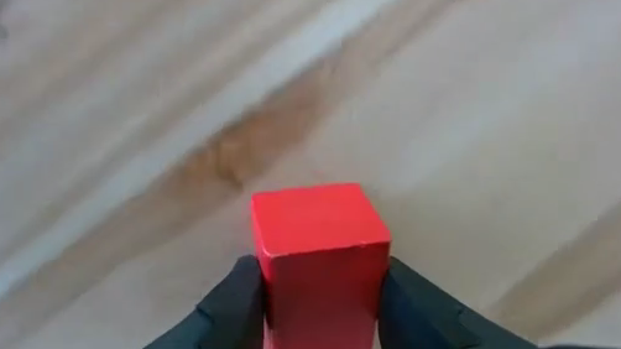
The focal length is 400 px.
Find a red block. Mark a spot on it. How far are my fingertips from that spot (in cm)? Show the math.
Where the fingertips would meet: pixel (320, 279), depth ~ 11.0 cm
Red block: pixel (318, 232), depth ~ 9.2 cm
Ahead = object depth - fingertip depth = 9.2 - 11.0 = -1.8 cm
Right of the fingertips ~ -0.2 cm
Down from the fingertips ~ -1.4 cm
Straight-line distance = sqrt(ahead**2 + right**2 + down**2) = sqrt((-1.8)**2 + (-0.2)**2 + (-1.4)**2) = 2.3 cm
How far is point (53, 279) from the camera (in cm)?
10.6
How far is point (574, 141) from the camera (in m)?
0.125
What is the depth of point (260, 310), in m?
0.090
